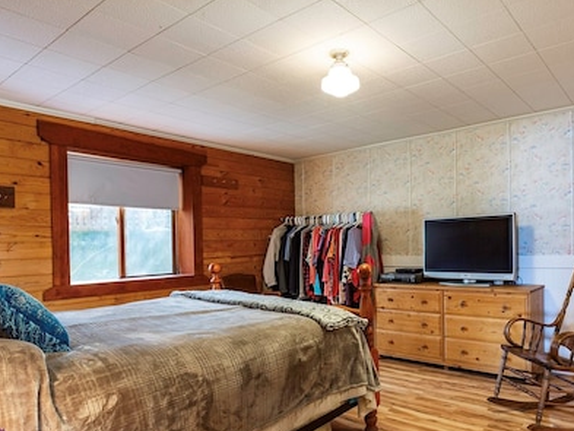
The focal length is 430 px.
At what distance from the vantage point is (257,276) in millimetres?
5231

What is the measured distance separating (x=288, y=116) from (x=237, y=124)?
0.55 meters

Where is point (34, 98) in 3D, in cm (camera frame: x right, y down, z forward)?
(-183, -84, 356)

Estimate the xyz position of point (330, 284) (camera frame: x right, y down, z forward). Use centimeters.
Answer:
(50, 76, 463)

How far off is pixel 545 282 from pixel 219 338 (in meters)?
3.06

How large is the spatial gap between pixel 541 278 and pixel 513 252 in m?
0.40

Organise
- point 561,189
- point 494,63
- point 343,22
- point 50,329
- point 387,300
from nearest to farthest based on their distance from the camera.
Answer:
1. point 50,329
2. point 343,22
3. point 494,63
4. point 561,189
5. point 387,300

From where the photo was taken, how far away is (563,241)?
3.43 m

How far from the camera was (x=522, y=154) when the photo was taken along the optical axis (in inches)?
146

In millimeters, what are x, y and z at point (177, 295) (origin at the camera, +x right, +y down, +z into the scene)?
(-800, 616, 3332)

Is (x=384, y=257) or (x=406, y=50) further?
(x=384, y=257)

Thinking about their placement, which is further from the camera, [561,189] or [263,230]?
[263,230]

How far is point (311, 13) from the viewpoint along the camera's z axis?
2.17 metres

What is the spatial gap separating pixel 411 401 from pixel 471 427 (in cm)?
57

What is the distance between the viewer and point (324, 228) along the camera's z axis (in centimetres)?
487

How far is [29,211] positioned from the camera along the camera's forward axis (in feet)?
12.1

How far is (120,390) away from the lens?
4.86ft

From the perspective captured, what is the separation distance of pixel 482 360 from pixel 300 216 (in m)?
2.88

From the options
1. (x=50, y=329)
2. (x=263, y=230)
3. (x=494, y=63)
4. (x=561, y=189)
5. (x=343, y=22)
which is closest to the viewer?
(x=50, y=329)

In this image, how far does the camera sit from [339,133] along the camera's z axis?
4.42 metres

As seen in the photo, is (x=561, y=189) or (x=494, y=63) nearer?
(x=494, y=63)

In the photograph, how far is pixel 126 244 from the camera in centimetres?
438

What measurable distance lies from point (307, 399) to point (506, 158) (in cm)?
300
